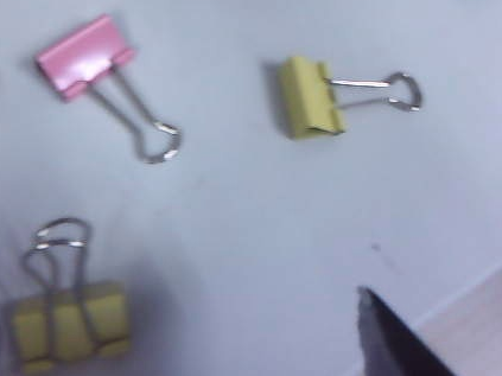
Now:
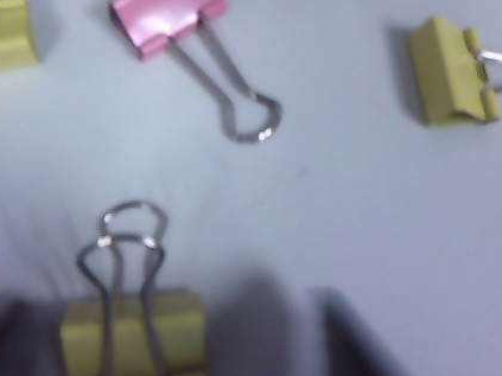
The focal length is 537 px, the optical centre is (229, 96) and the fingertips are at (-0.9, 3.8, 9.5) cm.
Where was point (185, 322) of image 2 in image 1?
[110, 303]
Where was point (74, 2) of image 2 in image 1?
[5, 58]
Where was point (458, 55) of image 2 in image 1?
[313, 83]
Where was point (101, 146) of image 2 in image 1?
[35, 175]
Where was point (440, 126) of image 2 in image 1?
[303, 139]
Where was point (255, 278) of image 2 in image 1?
[165, 268]
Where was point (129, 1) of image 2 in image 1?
[52, 56]
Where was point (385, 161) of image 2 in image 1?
[262, 169]
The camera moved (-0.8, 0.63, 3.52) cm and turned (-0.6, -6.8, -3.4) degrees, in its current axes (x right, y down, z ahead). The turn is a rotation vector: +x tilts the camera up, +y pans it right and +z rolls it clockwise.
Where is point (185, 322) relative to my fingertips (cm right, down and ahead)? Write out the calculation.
In image 1: (110, 303)
Lens distortion: small
With the camera's turn undone = (110, 303) rotated by (0.6, 6.8, 3.4) degrees = (164, 287)
Parallax in y = 287 − 322 = -35 px
Pixels from centre = 287 − 96 = 191 px
Depth = (focal length × move down − pixels from centre × move ahead) ÷ parallax = (537 × 0.63 − 191 × 3.52) ÷ (-35) = (338.31 − 672.32) ÷ (-35) = -334.01 ÷ (-35) = 9.5 cm
Right of the camera = (x − centre x) × depth ÷ focal length = (185 − 229) × 9.5 ÷ 537 = -0.8 cm
Down from the camera = (y − centre y) × depth ÷ focal length = (322 − 96) × 9.5 ÷ 537 = 4.0 cm
Offset = (right, down, depth) − fingertips = (-0.8, 4.0, 9.5) − (-0.9, 3.8, 9.5) = (0.1, 0.2, 0.0) cm
Between the fingers? yes
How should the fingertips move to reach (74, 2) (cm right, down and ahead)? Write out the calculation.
In image 1: (5, 58)
Lens distortion: small
With the camera's turn undone = (5, 58) rotated by (0.6, 6.8, 3.4) degrees = (79, 43)
Parallax in y = 43 − 2 = 41 px
Pixels from centre = 43 − 96 = -53 px
Depth = (focal length × move down − pixels from centre × move ahead) ÷ parallax = (537 × 0.63 − (-53) × 3.52) ÷ 41 = (338.31 − (-186.56)) ÷ 41 = 524.87 ÷ 41 = 12.8 cm
Right of the camera = (x − centre x) × depth ÷ focal length = (74 − 229) × 12.8 ÷ 537 = -3.7 cm
Down from the camera = (y − centre y) × depth ÷ focal length = (2 − 96) × 12.8 ÷ 537 = -2.2 cm
Offset = (right, down, depth) − fingertips = (-3.7, -2.2, 12.8) − (-0.9, 3.8, 9.5) = (-2.8, -6.0, 3.3) cm
Between the fingers? no
